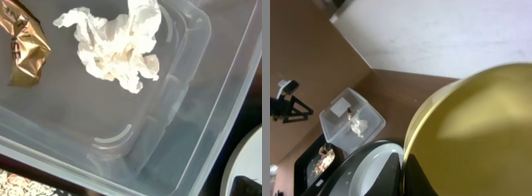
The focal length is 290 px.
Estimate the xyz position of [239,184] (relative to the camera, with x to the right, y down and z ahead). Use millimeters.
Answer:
(33, 27, 96)

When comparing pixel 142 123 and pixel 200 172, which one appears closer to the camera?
pixel 200 172

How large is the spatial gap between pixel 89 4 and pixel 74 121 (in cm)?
11.2

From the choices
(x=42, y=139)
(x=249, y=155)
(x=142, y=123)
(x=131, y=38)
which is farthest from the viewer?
(x=249, y=155)

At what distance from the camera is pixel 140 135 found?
0.298 meters

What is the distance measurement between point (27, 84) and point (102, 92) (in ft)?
0.243

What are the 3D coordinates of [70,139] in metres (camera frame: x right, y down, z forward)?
(-0.057, 0.040, 0.273)

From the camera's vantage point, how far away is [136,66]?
253mm

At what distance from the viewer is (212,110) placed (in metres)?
0.222

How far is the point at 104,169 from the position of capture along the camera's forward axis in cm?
27.4

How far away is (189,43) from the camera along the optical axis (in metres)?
0.312

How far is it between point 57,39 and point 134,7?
0.277 ft

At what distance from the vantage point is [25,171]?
260mm

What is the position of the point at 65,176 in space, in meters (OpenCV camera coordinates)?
(-0.040, 0.047, 0.173)

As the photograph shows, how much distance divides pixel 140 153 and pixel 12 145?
149 mm

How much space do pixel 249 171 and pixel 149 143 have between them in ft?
0.413

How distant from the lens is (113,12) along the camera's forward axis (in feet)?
0.922

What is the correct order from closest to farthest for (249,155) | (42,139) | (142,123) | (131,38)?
(131,38) < (42,139) < (142,123) < (249,155)

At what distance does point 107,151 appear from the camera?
28.8 cm

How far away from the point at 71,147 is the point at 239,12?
0.184m

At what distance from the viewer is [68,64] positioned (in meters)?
0.270

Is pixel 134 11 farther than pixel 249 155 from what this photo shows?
No

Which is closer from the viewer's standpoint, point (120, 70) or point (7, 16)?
point (7, 16)
